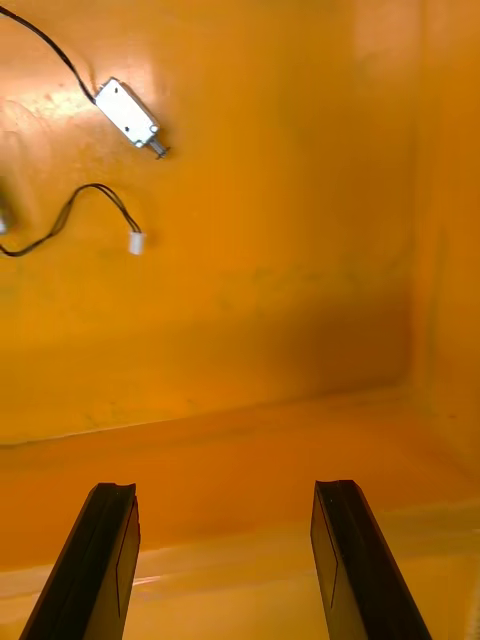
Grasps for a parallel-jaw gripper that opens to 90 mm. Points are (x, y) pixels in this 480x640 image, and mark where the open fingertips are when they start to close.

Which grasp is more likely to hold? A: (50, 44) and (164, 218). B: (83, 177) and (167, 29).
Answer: B

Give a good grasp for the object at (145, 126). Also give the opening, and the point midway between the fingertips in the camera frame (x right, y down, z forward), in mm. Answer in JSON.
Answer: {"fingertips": [[107, 156], [170, 84]], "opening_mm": 33, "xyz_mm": [-33, -67, 138]}

